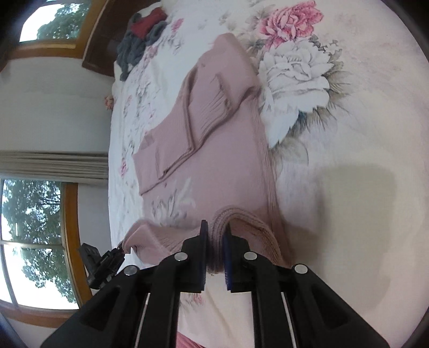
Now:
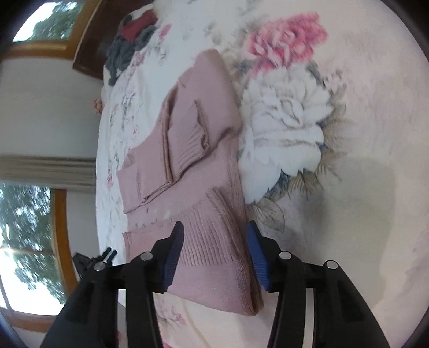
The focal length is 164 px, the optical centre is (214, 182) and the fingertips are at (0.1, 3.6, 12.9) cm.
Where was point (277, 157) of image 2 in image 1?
[294, 102]
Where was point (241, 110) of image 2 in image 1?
[259, 76]
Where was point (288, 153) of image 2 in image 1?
[303, 98]
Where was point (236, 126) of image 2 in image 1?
[256, 87]
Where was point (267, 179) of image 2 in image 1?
[287, 121]
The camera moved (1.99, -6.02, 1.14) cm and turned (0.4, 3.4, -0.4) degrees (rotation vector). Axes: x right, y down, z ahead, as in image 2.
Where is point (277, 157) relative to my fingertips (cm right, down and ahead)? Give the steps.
In image 1: (294, 102)
Lens distortion: too large to triangulate
Depth: about 14.0 cm
Right of the camera: about 5.7 cm
Down from the camera: about -2.2 cm
Offset = (right, down, depth) - fingertips = (5.7, -2.2, 14.0) - (0.1, 3.6, 12.9) = (5.6, -5.8, 1.1) cm
Would closing now pinch that exact spot? no
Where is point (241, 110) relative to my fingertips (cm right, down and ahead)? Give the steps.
In image 1: (259, 76)
Lens distortion: too large to triangulate
Depth: about 17.6 cm
Right of the camera: about 3.2 cm
Down from the camera: about -8.4 cm
Offset = (right, down, depth) - fingertips = (3.2, -8.4, 17.6) - (0.1, 3.6, 12.9) = (3.1, -12.0, 4.7) cm
Would closing now pinch that exact spot? no
